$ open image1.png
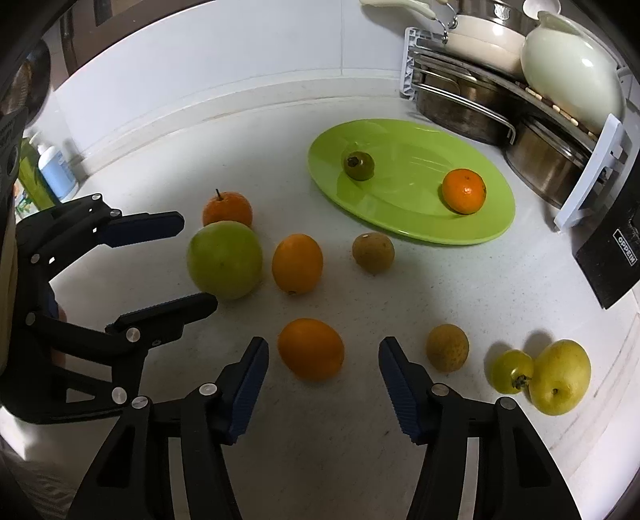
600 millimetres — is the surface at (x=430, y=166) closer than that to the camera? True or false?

True

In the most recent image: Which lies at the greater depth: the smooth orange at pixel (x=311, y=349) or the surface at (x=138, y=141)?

surface at (x=138, y=141)

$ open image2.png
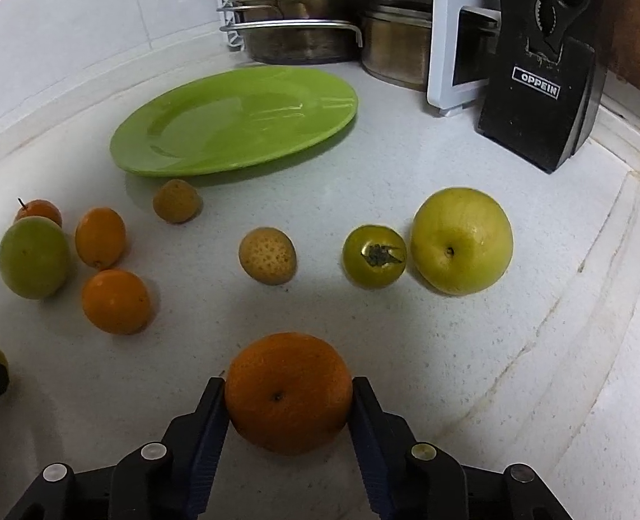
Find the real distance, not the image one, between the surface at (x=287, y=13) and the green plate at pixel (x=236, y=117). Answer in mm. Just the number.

191

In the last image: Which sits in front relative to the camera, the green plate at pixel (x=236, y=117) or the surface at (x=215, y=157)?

surface at (x=215, y=157)

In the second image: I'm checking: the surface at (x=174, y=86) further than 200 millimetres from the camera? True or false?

True

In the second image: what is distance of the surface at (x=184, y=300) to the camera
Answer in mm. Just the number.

163

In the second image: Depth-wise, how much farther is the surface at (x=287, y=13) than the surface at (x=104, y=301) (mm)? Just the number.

216

